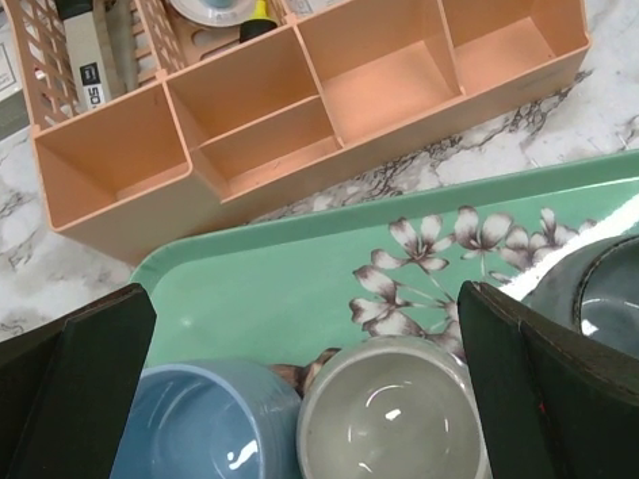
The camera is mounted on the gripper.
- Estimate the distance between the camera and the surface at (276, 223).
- 33.8 cm
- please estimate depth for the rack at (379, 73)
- 34.5 cm
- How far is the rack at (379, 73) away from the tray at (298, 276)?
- 14.3 cm
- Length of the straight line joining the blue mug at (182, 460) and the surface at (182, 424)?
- 2.1 cm
